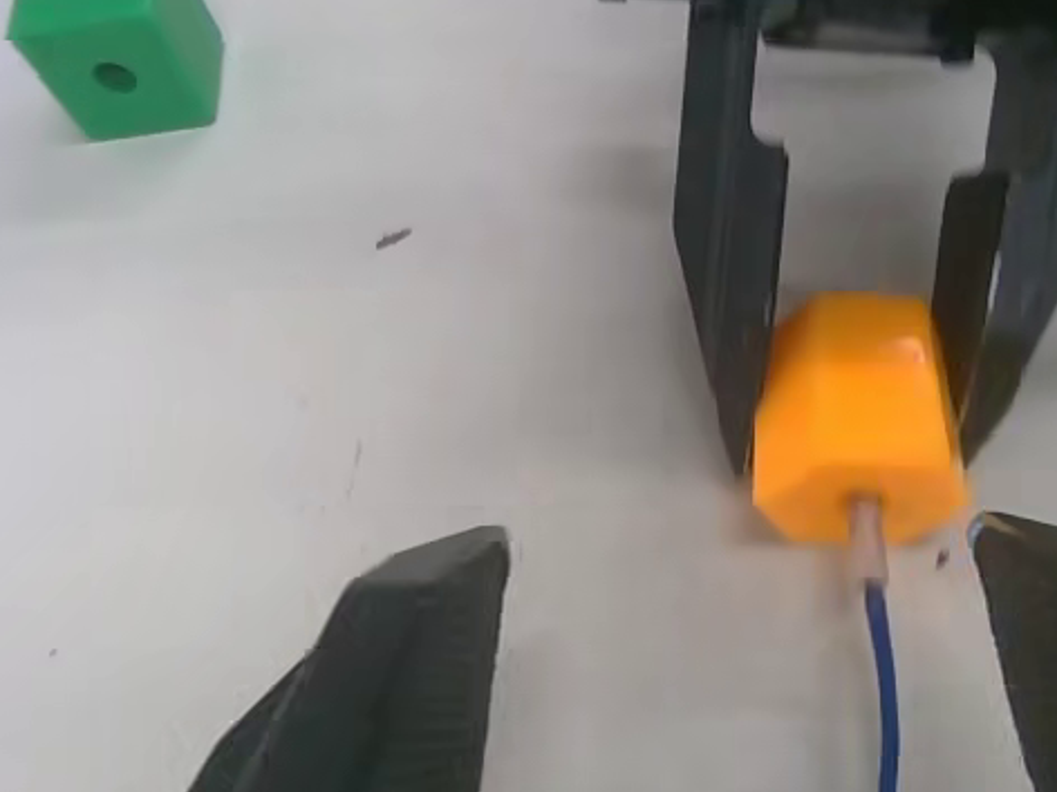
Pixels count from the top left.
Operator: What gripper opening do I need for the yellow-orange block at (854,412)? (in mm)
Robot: 27 mm.
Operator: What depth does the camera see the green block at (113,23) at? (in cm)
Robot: 17 cm.
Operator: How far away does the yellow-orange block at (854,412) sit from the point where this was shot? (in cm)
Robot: 12 cm.
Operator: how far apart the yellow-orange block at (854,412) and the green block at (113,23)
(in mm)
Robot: 159 mm.
